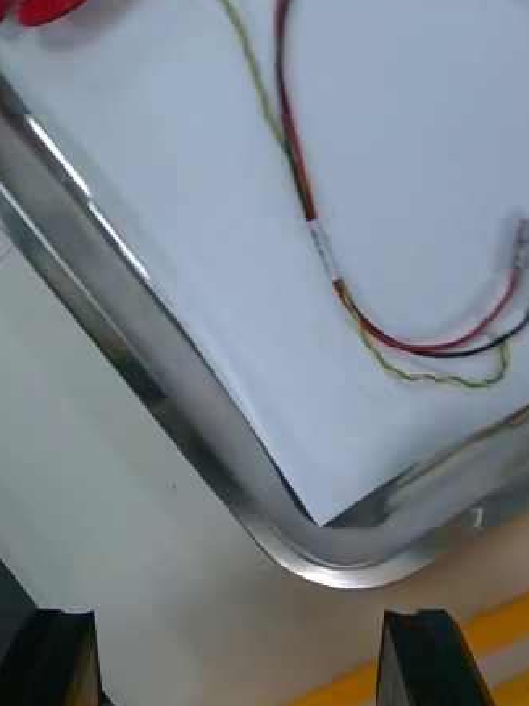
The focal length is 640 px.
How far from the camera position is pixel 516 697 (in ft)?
0.697

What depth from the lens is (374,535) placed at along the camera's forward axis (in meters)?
0.243

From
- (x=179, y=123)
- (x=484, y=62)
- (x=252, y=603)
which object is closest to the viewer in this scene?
(x=484, y=62)

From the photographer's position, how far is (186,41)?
22.3 centimetres

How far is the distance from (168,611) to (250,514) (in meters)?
0.093

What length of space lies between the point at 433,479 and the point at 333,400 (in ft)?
0.154

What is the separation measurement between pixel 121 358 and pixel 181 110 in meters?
0.094

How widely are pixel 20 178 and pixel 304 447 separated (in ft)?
0.487

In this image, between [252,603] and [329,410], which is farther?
[252,603]

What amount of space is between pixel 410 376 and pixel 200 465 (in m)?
0.084

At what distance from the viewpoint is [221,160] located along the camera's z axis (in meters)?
0.232

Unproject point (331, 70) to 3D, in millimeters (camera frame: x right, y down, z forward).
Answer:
(23, -98, 216)

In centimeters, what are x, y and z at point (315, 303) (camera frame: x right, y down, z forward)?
(1.9, -1.9, 23.9)

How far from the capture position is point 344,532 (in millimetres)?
248

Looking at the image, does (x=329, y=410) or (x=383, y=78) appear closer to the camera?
(x=383, y=78)

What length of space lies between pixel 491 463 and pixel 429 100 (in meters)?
0.128

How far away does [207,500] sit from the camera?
0.277 metres

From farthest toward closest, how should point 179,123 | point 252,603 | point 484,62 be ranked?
point 252,603, point 179,123, point 484,62

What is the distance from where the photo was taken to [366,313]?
23.6 cm

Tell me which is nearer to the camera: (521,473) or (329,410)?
(521,473)

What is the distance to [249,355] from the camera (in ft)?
0.819

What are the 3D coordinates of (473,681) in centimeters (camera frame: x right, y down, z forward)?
(3.1, 4.9, 9.8)

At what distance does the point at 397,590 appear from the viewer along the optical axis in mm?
270
